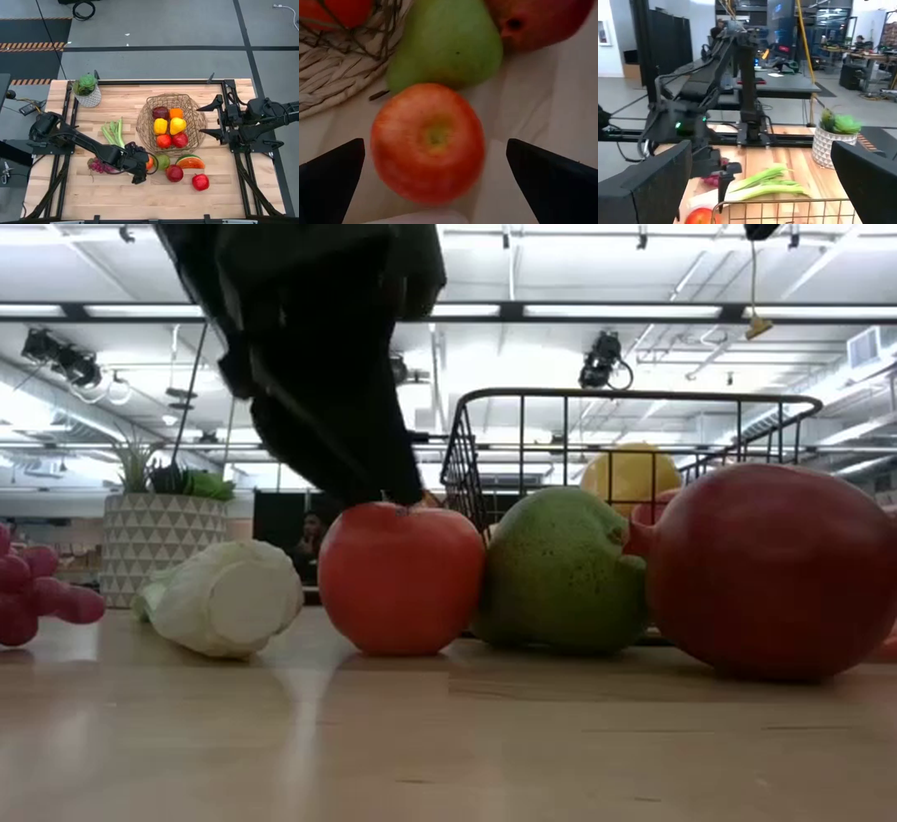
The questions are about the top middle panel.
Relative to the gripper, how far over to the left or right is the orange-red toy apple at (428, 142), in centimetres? left by 0.6
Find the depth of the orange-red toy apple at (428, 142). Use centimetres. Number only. 10.9
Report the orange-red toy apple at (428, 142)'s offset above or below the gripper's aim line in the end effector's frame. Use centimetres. up by 0.3
